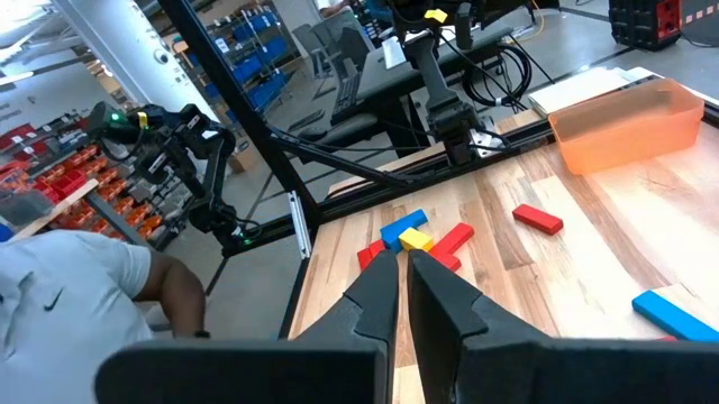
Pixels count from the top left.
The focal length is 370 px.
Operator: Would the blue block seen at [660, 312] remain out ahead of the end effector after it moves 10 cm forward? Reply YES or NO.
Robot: YES
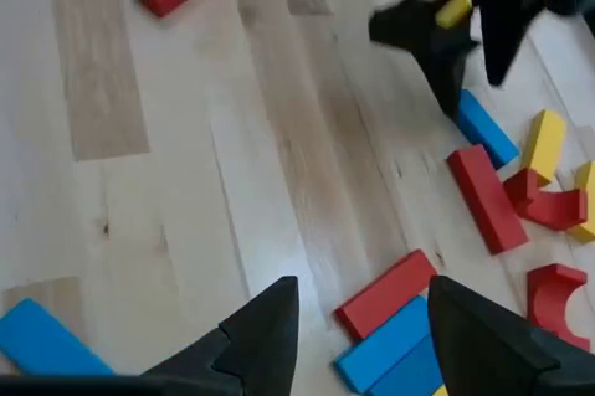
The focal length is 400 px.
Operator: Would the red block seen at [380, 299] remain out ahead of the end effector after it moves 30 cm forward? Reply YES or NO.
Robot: NO
